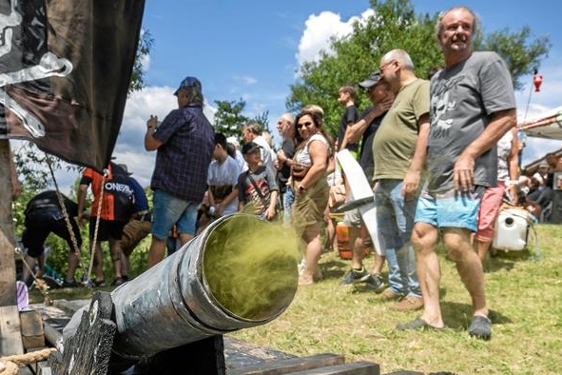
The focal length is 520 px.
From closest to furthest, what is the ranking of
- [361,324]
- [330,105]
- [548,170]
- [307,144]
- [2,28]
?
[2,28] → [361,324] → [307,144] → [548,170] → [330,105]

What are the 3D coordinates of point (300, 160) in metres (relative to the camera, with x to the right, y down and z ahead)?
(0.21, -0.32, 6.62)

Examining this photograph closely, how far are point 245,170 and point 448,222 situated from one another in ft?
14.1

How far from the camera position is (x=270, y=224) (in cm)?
111

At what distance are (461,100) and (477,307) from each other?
1.62 meters

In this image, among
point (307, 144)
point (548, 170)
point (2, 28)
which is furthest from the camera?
point (548, 170)

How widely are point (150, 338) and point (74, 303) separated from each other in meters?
2.85

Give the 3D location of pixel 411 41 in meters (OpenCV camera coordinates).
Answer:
(7.94, -8.96, 34.51)

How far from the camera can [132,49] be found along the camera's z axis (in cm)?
394

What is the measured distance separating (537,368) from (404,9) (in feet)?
126

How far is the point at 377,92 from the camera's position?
6.40 metres

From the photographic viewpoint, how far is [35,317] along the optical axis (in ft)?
9.40

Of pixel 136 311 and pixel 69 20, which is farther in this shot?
pixel 69 20

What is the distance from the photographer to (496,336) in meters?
4.26

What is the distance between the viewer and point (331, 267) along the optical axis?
27.5ft

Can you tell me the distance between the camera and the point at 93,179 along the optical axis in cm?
721

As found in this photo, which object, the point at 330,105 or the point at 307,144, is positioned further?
the point at 330,105

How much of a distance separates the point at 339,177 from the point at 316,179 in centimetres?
139

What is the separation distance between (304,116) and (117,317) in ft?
18.8

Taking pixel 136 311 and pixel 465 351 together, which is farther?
pixel 465 351

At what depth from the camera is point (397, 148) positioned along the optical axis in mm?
5369

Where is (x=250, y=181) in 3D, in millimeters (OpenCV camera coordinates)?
(-432, -69, 7085)

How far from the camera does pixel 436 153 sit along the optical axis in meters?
4.31
